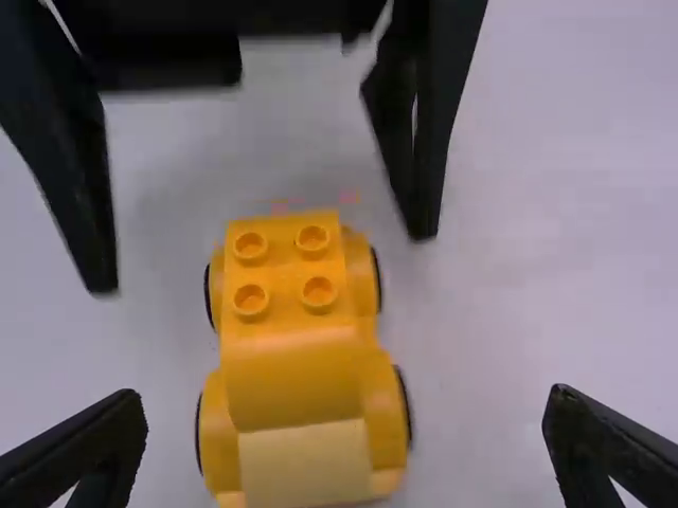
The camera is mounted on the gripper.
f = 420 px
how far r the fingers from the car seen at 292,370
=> Roughly 15 millimeters
